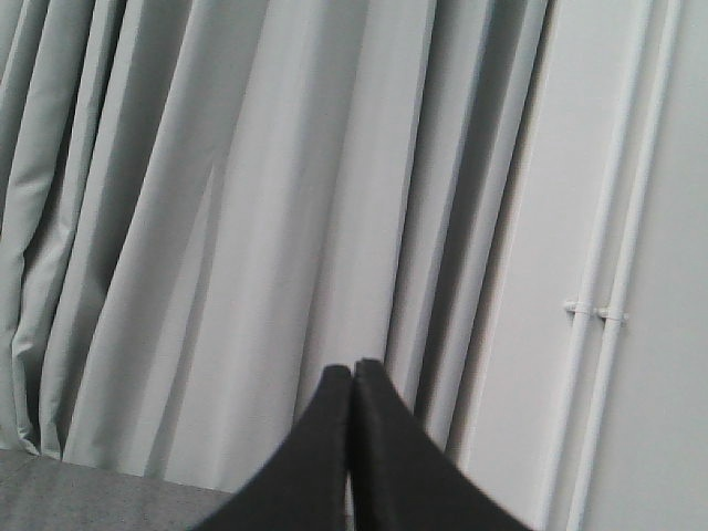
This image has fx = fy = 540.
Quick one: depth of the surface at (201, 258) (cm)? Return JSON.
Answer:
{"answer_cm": 78.1}
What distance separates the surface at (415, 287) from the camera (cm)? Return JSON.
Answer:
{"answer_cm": 77.0}
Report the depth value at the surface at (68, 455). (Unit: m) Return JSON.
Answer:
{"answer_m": 0.721}
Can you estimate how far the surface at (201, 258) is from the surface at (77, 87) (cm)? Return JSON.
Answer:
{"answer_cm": 28.6}
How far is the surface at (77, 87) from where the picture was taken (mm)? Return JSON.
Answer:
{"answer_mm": 753}
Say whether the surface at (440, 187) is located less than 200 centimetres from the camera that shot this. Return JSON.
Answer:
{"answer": true}
